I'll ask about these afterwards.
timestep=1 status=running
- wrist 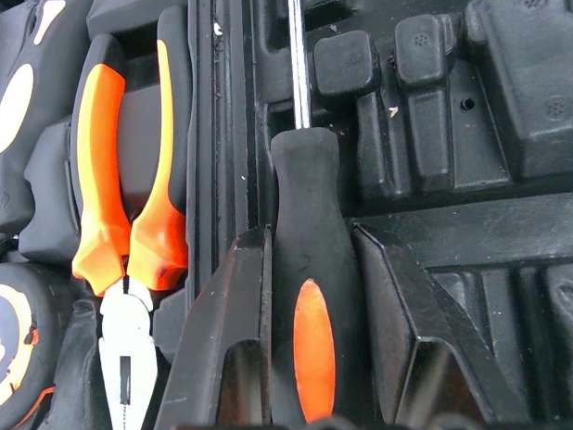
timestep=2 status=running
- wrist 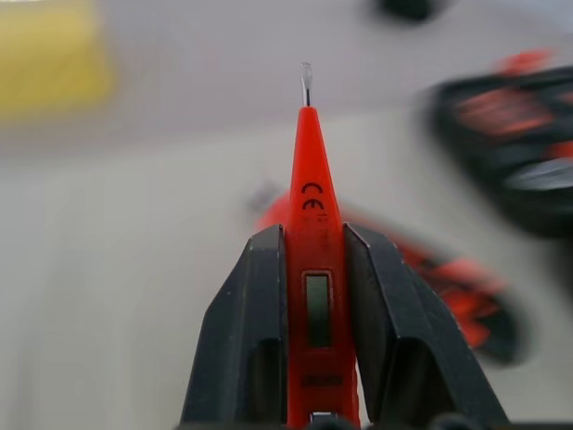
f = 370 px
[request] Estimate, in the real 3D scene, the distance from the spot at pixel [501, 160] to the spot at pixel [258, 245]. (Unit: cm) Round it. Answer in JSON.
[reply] {"value_cm": 20}
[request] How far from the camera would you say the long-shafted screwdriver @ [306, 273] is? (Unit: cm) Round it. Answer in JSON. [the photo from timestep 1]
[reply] {"value_cm": 8}
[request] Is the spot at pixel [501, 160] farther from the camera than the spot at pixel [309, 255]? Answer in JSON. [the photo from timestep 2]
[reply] {"value": true}
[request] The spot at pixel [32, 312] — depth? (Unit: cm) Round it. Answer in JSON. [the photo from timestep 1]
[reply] {"value_cm": 12}
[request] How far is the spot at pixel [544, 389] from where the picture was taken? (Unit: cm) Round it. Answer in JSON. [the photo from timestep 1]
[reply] {"value_cm": 8}
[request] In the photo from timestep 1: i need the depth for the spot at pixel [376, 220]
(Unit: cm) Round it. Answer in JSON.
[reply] {"value_cm": 11}
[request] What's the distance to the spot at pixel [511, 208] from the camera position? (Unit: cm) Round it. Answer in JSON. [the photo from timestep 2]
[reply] {"value_cm": 20}
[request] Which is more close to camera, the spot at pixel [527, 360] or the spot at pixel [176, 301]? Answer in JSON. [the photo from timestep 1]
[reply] {"value": "spot at pixel [527, 360]"}
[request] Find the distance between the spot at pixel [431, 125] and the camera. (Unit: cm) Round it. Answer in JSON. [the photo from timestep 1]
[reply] {"value_cm": 9}
